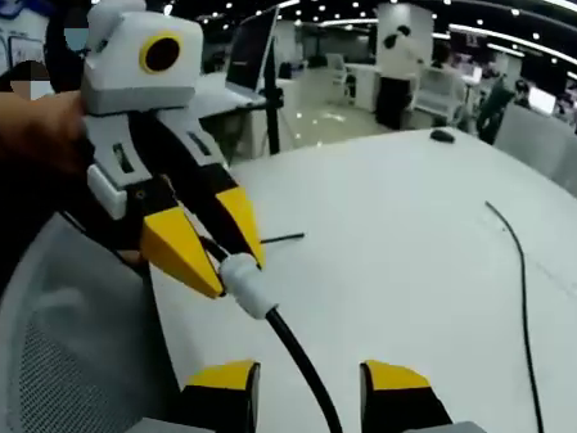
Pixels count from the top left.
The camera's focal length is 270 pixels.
measured depth of the gland at pixel (238, 283) (centimeters): 11.3
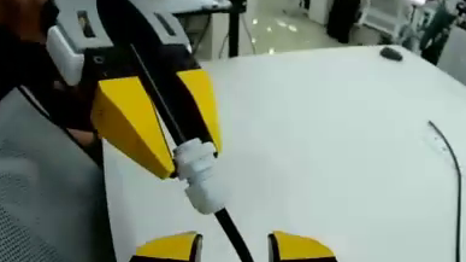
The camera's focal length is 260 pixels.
measured depth of the gland at pixel (195, 170) (centimeters): 10.4
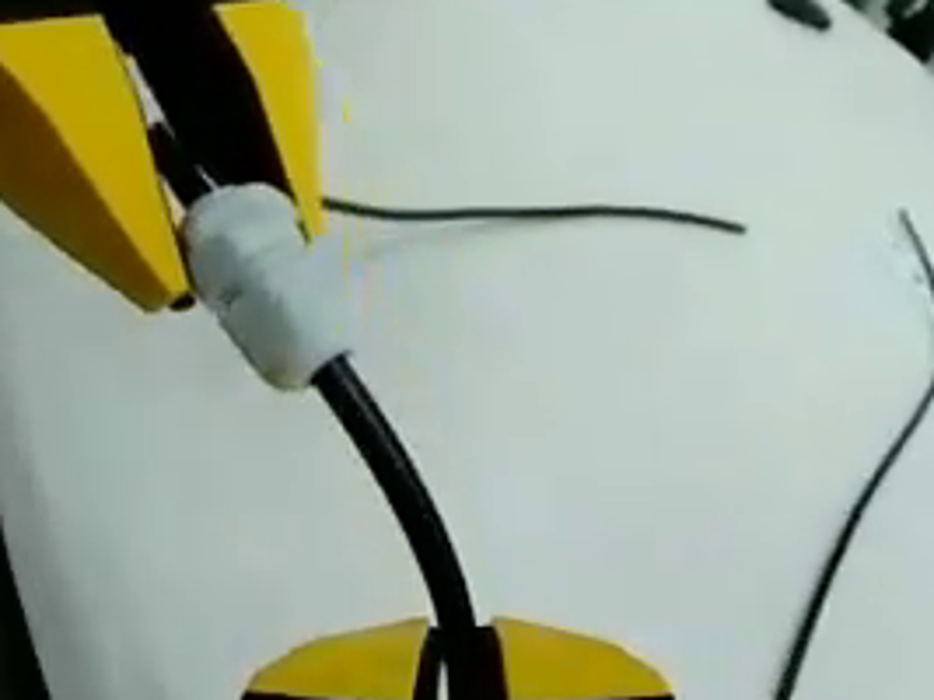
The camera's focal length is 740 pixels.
measured depth of the gland at pixel (257, 285) (centimeters): 10.6
